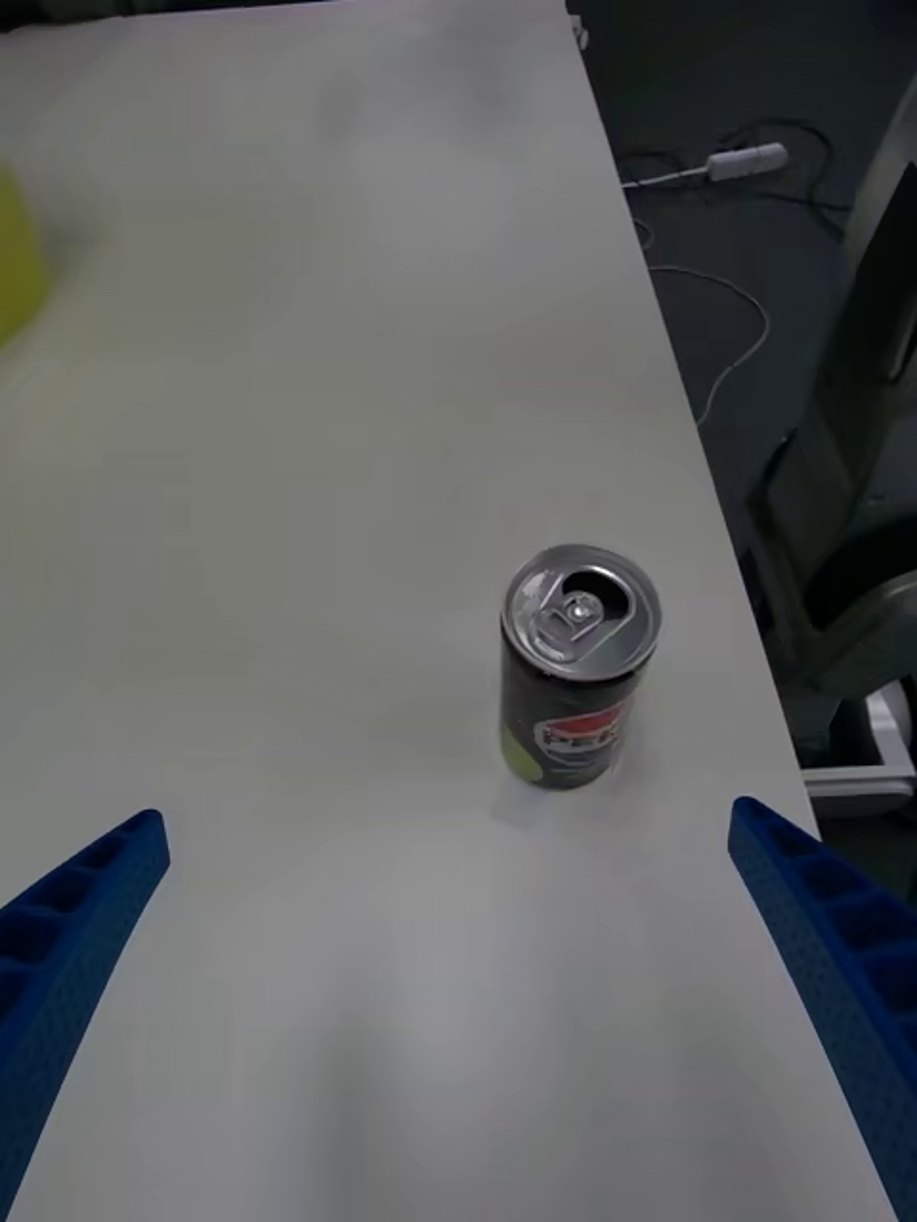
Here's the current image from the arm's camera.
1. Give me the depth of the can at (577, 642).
24 centimeters
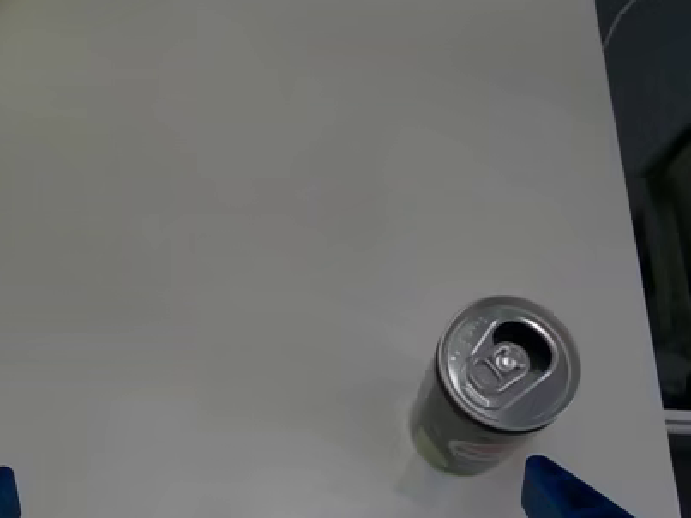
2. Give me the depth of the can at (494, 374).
25 centimeters
